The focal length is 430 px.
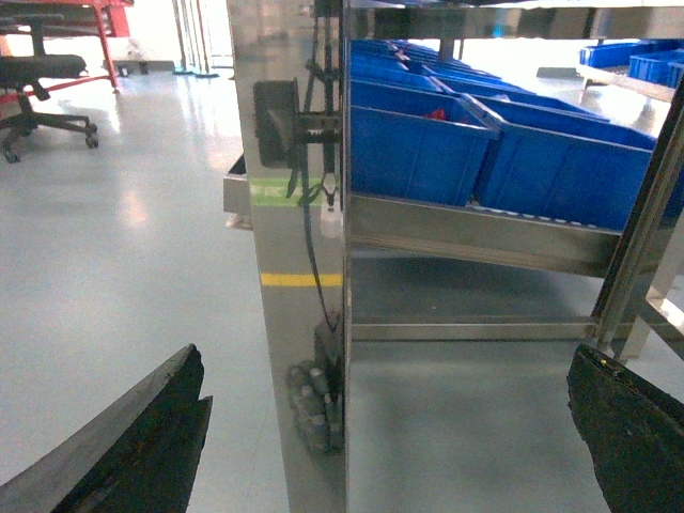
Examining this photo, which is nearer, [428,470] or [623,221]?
[428,470]

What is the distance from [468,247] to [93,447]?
33.41 inches

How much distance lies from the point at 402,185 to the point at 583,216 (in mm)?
397

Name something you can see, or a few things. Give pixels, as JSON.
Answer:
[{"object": "office chair", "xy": [41, 91]}]

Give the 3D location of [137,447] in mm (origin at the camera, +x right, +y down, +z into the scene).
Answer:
(-36, 31, 73)

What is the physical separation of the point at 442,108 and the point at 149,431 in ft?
3.643

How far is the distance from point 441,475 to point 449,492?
2.9cm

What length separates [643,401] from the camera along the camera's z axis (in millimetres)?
78

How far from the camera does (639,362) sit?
0.921 m

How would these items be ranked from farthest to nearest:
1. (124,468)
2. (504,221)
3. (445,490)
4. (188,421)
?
(504,221) → (445,490) → (188,421) → (124,468)

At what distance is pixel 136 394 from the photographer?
7.9 centimetres

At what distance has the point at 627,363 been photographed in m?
0.913

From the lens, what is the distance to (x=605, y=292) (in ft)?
2.868

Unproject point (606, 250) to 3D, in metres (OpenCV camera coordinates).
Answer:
(0.525, -0.031, 0.865)

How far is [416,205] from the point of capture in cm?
81.7

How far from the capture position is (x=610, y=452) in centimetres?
8.6

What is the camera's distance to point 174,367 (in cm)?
8.7

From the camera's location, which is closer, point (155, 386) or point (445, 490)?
point (155, 386)
